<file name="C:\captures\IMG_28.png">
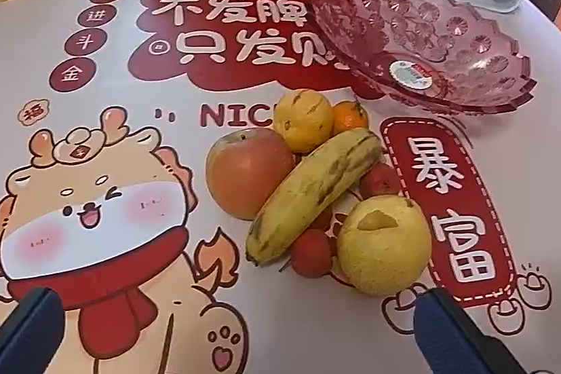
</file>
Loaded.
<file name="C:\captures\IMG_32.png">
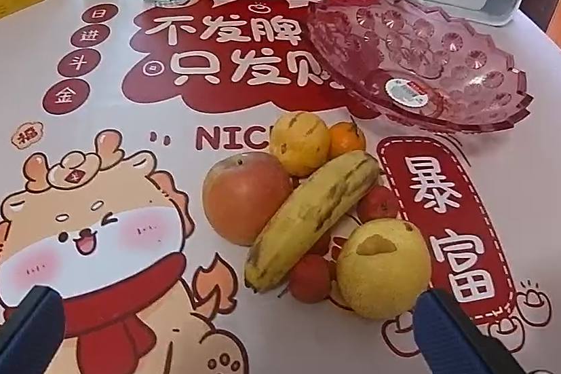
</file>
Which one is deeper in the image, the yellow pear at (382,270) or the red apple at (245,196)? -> red apple
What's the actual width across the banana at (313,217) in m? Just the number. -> 0.036
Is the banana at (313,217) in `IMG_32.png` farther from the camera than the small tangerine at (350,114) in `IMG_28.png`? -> No.
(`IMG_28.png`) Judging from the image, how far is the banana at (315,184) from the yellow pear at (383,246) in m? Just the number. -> 0.062
